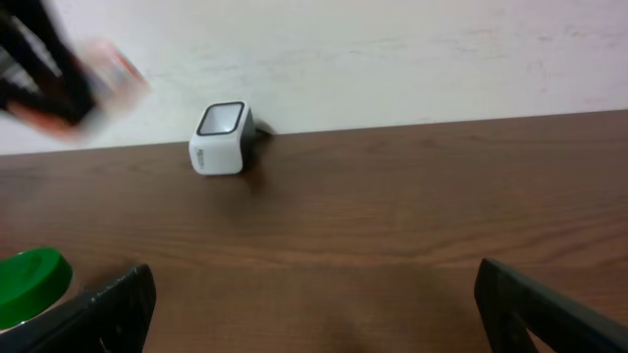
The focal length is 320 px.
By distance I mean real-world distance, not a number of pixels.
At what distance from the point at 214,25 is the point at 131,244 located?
0.388m

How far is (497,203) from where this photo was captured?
0.372 meters

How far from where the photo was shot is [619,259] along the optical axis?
0.283 metres

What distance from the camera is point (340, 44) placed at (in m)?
0.541

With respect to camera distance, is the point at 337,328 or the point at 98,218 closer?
the point at 337,328

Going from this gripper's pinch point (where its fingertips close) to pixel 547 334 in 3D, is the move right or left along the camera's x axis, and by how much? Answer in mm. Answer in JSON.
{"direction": "right", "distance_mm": 51}

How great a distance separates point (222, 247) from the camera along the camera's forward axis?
374mm

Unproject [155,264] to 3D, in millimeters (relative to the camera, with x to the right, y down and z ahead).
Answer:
(-179, 103, 365)

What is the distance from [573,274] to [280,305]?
262mm

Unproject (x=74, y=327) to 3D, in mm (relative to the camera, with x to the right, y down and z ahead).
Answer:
(-48, 31, 63)

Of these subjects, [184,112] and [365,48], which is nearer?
[365,48]

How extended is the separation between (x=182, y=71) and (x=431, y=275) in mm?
556

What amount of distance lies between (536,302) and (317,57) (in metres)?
0.542

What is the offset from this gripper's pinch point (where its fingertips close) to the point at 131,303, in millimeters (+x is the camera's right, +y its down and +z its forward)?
(-47, -1, -12)

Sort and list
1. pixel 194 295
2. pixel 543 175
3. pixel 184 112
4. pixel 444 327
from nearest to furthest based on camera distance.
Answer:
1. pixel 444 327
2. pixel 194 295
3. pixel 543 175
4. pixel 184 112

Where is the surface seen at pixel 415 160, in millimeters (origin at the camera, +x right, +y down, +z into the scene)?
(159, -23, 484)

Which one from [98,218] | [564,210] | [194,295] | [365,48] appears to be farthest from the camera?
[365,48]

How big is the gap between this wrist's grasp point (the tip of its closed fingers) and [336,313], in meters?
0.203

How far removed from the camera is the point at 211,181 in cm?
51.6

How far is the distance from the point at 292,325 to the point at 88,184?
496mm

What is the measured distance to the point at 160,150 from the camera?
657mm

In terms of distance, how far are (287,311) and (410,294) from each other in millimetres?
112

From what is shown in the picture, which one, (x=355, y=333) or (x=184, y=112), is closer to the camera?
(x=355, y=333)

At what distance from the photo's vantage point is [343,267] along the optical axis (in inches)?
12.69

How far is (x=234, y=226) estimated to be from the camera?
40.7 cm

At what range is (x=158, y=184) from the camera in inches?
20.91

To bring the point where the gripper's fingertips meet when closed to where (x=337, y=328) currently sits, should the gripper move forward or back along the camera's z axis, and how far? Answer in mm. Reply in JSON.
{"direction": "forward", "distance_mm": 170}
